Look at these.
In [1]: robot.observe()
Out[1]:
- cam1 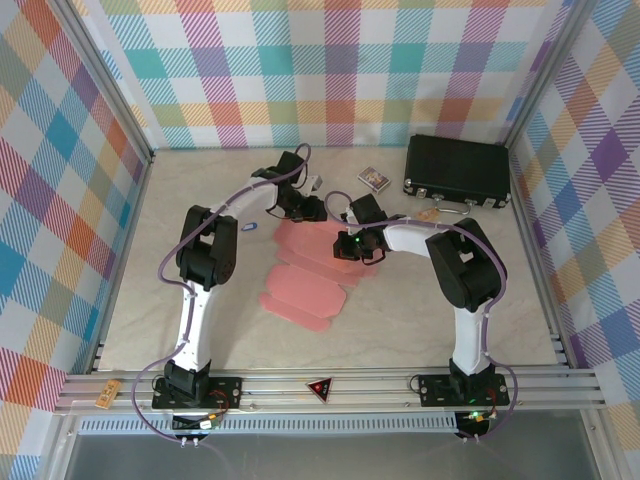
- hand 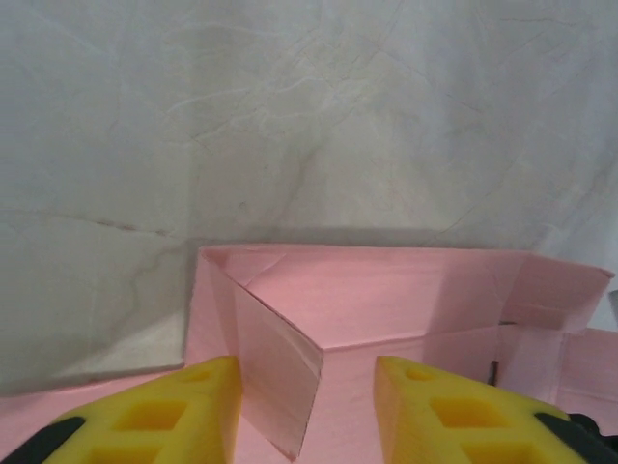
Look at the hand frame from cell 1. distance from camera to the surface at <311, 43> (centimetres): 11.9
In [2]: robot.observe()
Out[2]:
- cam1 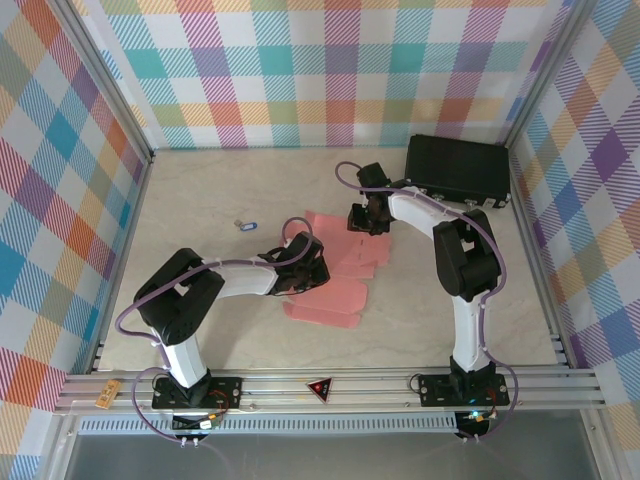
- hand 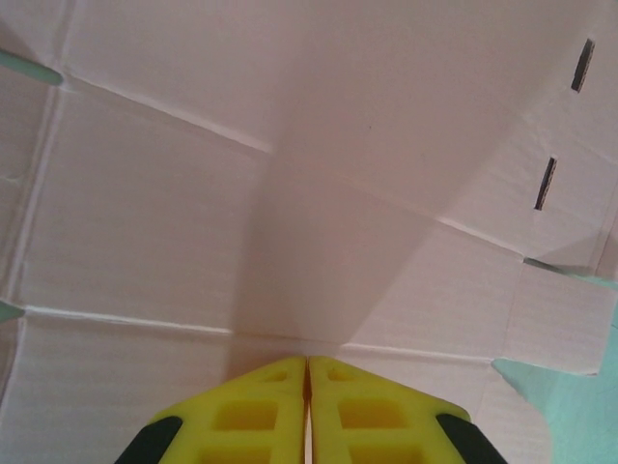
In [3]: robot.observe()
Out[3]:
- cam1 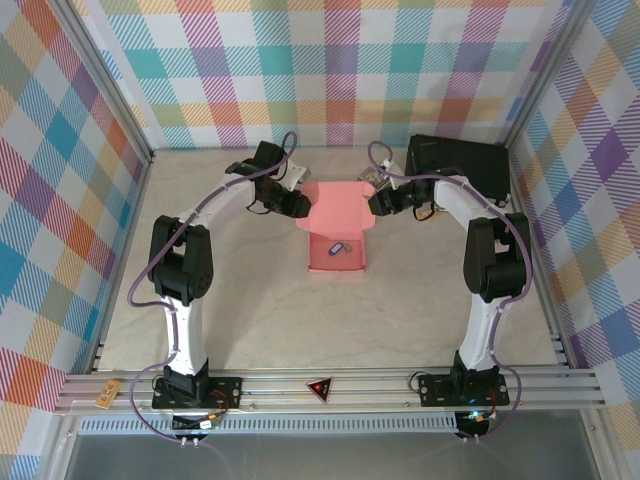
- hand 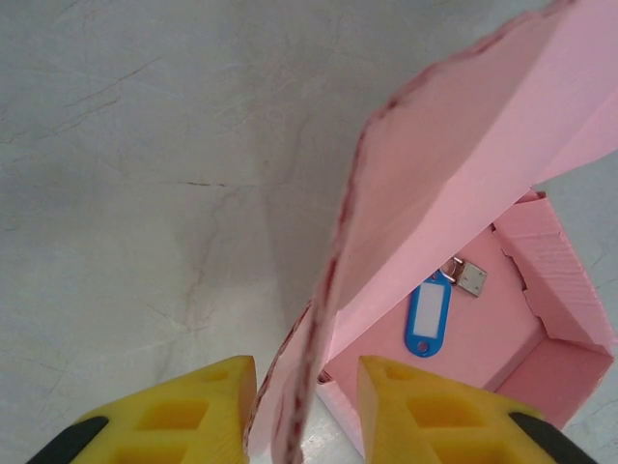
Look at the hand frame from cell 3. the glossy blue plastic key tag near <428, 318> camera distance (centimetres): 21.4
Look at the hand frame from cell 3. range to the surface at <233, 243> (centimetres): 18.5
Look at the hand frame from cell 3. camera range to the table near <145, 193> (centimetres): 17.3
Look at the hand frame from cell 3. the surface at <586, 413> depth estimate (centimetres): 26.1
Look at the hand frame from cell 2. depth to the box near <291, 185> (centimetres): 9.1
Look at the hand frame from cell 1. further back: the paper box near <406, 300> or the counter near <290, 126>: paper box
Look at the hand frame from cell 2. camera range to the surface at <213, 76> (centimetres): 7.9
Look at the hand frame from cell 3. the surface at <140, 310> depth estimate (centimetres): 17.0
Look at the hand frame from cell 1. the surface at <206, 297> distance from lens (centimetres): 10.4
